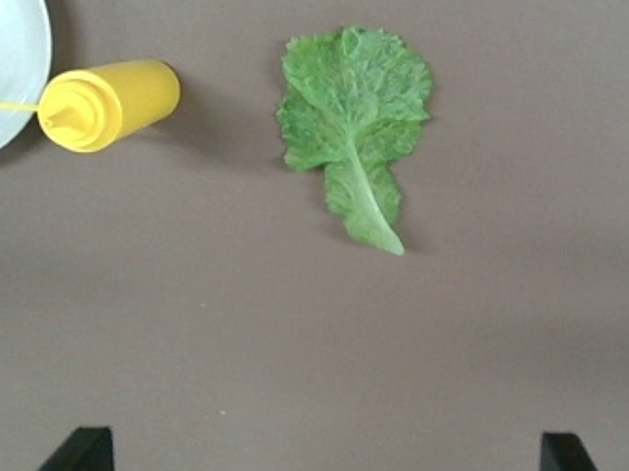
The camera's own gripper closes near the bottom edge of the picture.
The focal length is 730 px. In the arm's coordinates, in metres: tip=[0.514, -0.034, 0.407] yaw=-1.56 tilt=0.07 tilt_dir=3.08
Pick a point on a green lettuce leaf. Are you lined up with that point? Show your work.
Green lettuce leaf: at (357, 117)
Going straight down, the gripper lands at: (365, 170)
Offset right in the image: about -0.005 m
Offset up in the image: about 0.040 m
Image right, in the arm's axes = (cos(yaw), sin(yaw)) = (cos(-1.56), sin(-1.56)) = (0.011, -1.000)
Image up, in the arm's axes = (-sin(yaw), cos(yaw)) = (1.000, 0.011)
Move = offset right * image right + offset up * image up = -0.005 * (0.011, -1.000) + 0.040 * (1.000, 0.011) = (0.040, 0.005) m
Target = tip + move = (0.514, -0.034) + (0.040, 0.005) = (0.554, -0.029) m
Length of the move = sqrt(0.040^2 + 0.005^2) = 0.040 m
Lined up (within 0.02 m)? 0.040 >= 0.02, so no
